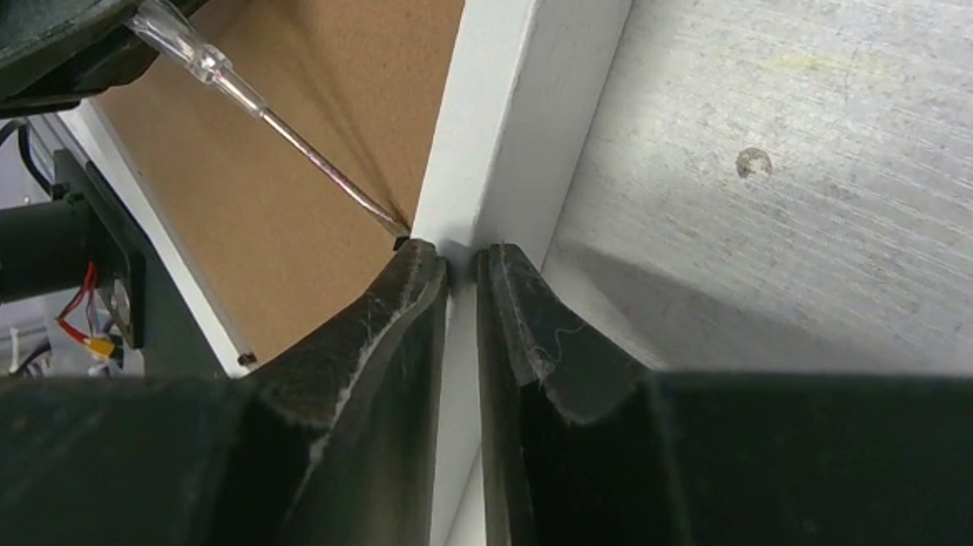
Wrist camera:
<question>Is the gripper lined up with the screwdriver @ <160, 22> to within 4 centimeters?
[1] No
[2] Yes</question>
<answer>1</answer>
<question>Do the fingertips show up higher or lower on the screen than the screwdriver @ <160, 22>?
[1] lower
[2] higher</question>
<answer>1</answer>
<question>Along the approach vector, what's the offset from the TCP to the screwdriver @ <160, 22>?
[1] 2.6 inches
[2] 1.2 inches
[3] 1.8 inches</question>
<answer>1</answer>
